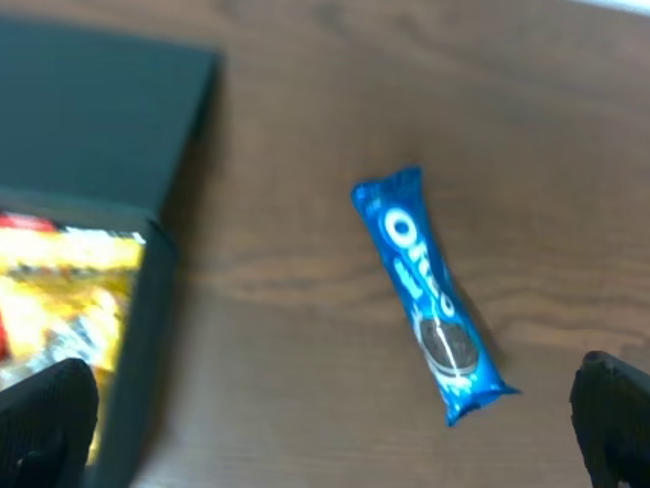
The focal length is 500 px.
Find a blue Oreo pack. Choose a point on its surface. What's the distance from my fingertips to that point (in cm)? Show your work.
Where the fingertips would meet: at (328, 393), depth ≈ 9.5 cm
Blue Oreo pack: at (386, 199), depth ≈ 36.9 cm
Ahead = object depth - fingertip depth = 36.9 - 9.5 = 27.4 cm
Right of the fingertips ≈ 4.3 cm
Down from the fingertips ≈ -4.4 cm
Straight-line distance = sqrt(ahead^2 + right^2 + down^2) = sqrt(27.4^2 + 4.3^2 + (-4.4)^2) = 28.1 cm
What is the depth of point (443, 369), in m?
0.339
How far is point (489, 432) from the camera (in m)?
0.364
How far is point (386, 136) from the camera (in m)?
0.423
